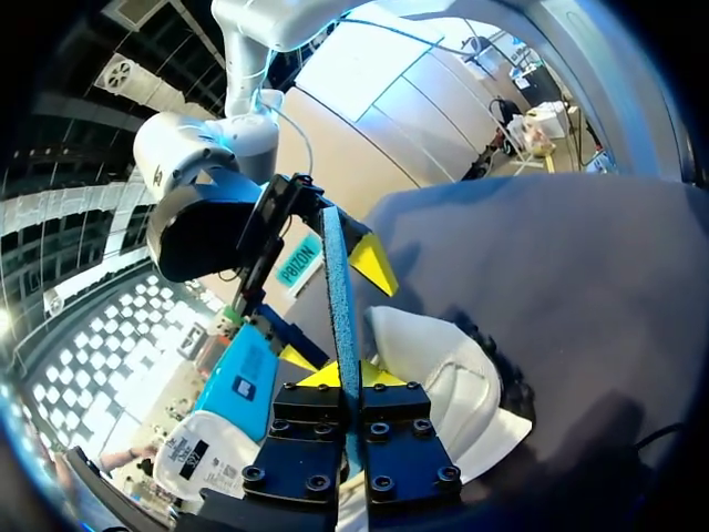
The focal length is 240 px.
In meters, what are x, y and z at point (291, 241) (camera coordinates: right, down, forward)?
(-0.528, -0.262, 1.970)

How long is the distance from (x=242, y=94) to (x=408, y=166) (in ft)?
5.98

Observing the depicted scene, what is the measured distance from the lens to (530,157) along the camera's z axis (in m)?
1.39

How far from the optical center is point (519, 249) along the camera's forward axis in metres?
0.20

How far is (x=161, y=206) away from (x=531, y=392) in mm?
269

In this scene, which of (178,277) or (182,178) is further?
(182,178)

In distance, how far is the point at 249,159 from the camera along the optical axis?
26.4 centimetres

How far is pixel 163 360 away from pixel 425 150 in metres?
7.32

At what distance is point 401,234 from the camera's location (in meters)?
0.51

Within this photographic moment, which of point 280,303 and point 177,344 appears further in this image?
point 177,344

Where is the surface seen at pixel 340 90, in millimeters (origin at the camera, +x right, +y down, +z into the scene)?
(-95, -1403, 1419)

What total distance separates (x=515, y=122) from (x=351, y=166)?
5.250 feet

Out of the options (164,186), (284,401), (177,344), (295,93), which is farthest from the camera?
(177,344)

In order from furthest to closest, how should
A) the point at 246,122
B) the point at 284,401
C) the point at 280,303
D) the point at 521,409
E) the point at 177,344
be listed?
the point at 177,344, the point at 280,303, the point at 246,122, the point at 521,409, the point at 284,401

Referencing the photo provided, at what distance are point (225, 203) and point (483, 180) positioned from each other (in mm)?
400

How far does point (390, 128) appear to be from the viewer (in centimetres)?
180.3

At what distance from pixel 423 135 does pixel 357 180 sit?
81.1 centimetres

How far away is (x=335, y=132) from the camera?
1788 mm

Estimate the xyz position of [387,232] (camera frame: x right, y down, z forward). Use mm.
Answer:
(89, -101, 597)

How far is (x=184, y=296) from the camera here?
5.46 meters

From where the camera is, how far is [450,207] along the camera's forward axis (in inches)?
15.43

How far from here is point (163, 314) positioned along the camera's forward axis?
5.02m

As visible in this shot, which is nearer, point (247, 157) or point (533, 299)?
point (533, 299)
